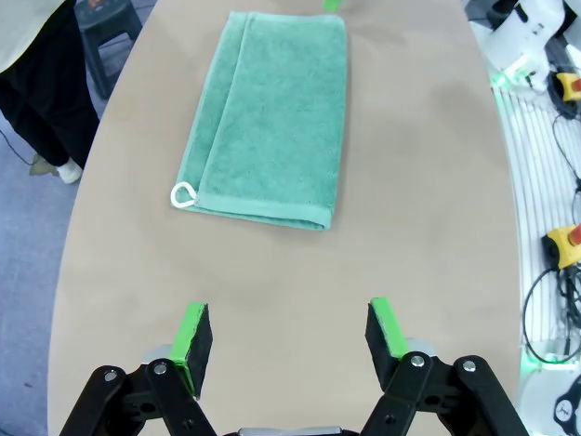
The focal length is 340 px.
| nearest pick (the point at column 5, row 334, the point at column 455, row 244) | The point at column 455, row 244 |
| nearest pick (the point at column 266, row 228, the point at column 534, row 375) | The point at column 266, row 228 |
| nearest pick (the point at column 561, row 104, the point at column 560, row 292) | The point at column 560, row 292 |
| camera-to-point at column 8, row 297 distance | 1087 mm |
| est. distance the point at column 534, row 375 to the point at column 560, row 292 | 195 mm |
